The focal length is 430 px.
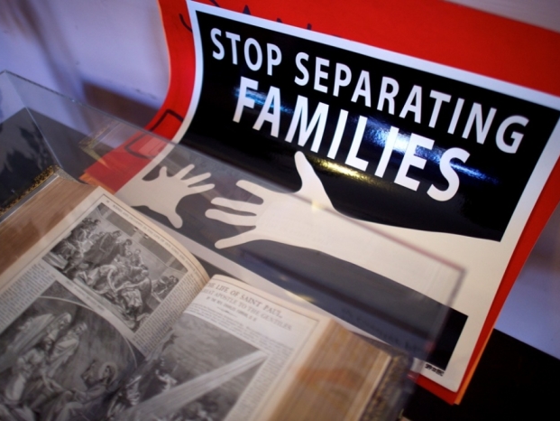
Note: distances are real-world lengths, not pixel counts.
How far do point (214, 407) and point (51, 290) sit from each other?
259mm

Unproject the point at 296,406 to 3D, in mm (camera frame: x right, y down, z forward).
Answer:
(16, 196, 428)

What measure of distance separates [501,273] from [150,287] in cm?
46

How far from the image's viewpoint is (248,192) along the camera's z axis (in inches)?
26.8

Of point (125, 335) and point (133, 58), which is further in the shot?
point (133, 58)

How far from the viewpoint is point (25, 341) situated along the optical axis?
0.49 meters

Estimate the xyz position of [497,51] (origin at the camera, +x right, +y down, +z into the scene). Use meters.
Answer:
(0.24, -0.18, 0.49)

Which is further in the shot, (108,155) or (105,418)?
(108,155)

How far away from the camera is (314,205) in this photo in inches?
26.6

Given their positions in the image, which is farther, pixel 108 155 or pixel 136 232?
pixel 108 155

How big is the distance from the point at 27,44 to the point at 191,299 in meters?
0.84

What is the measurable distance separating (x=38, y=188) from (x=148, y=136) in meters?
0.20

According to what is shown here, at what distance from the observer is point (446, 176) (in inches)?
22.9

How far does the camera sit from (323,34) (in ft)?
1.91

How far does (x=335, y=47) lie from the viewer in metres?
0.58

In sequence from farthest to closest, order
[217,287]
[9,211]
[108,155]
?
[108,155]
[9,211]
[217,287]

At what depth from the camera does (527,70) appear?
0.48 metres

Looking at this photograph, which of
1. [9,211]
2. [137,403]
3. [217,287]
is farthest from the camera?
[9,211]

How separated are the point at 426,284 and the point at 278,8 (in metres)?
0.42

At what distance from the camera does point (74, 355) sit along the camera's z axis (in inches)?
19.3

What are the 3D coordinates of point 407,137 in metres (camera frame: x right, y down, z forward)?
(0.17, -0.10, 0.59)

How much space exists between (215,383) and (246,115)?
444 mm

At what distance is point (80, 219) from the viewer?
60 cm
